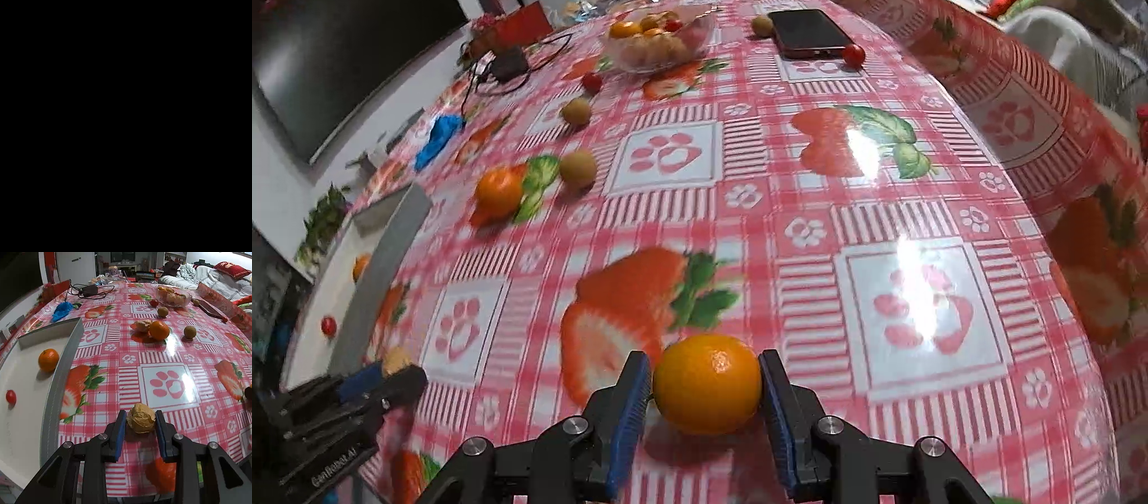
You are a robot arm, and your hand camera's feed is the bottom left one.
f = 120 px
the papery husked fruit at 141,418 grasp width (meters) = 0.026
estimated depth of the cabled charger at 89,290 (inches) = 13.6
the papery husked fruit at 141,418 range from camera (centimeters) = 10.2
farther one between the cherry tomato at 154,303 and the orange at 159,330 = cherry tomato
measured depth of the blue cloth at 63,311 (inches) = 10.4
